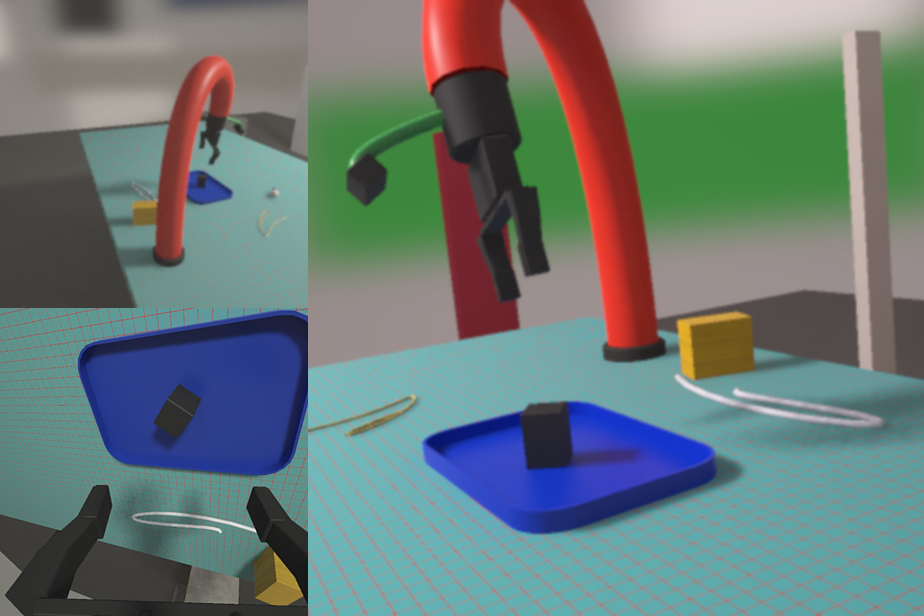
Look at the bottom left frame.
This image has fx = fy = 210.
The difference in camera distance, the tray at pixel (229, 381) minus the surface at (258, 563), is -0.17 m.
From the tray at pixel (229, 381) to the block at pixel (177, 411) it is 0.07 m.
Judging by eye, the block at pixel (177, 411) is 0.22 m from the camera.
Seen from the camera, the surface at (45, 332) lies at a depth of 0.27 m.
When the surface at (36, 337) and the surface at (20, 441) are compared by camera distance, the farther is the surface at (20, 441).
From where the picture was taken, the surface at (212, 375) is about 0.23 m away.
